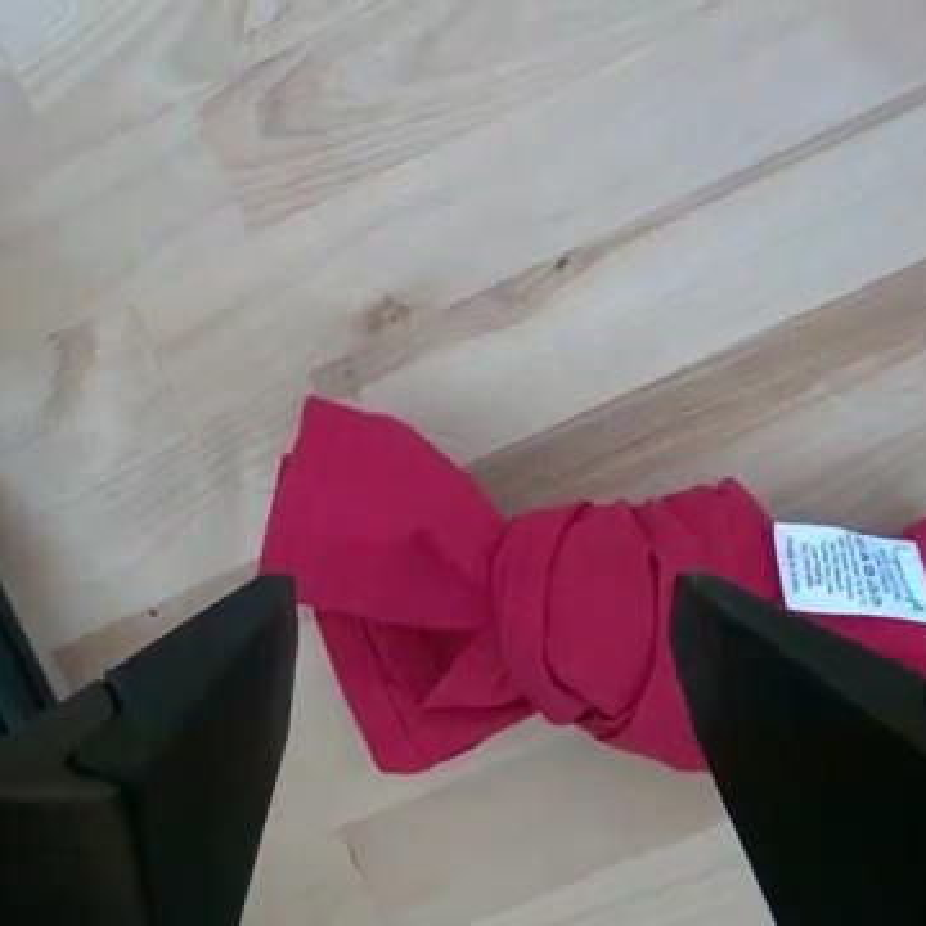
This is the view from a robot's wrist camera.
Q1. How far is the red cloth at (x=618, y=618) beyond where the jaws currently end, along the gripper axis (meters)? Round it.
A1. 0.10 metres

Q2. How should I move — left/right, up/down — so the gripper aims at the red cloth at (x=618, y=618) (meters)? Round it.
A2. 0.04 metres right, then 0.06 metres down

